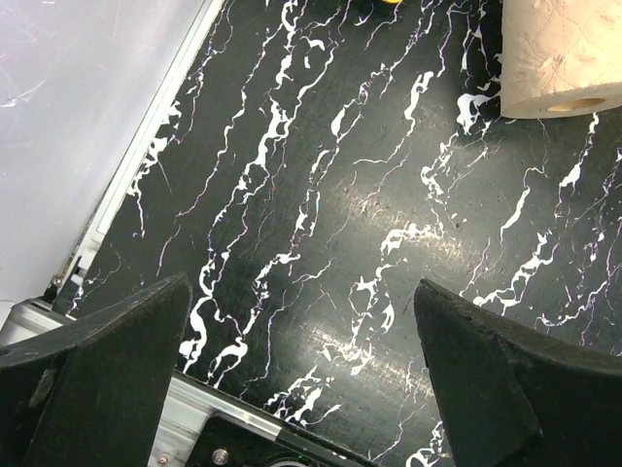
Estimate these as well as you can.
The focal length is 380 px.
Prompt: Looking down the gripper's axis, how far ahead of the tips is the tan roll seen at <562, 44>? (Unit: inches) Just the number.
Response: 8.4

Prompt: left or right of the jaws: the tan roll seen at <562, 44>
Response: right

